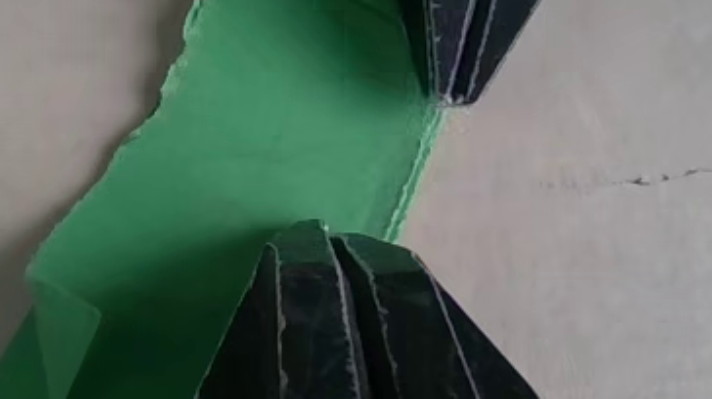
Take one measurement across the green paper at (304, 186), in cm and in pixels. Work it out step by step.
Physical span ≈ 3.8 cm
Opposite edges: (162, 97), (386, 237)
Span in the image = √((386 - 162)² + (237 - 97)²) = 264 px
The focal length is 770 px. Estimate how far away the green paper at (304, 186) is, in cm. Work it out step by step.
Depth = focal length × physical span / span in the image = 770 × 3.8 / 264 = 11.1 cm
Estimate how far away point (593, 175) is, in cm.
11.7
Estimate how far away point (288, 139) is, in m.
0.114
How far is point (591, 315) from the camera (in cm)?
10.9
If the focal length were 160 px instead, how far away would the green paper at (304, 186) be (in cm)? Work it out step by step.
Depth = focal length × physical span / span in the image = 160 × 3.8 / 264 = 2.3 cm
